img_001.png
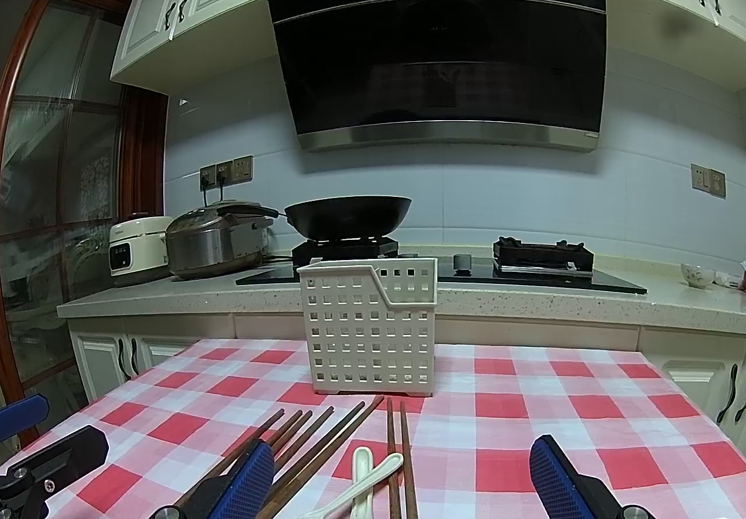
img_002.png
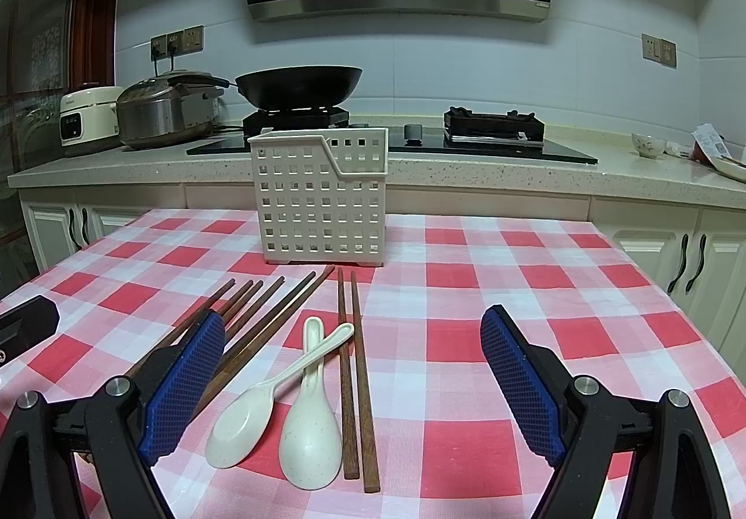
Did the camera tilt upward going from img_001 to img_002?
No.
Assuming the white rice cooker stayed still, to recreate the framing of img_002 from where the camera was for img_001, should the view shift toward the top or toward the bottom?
Toward the bottom.
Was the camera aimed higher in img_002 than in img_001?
No.
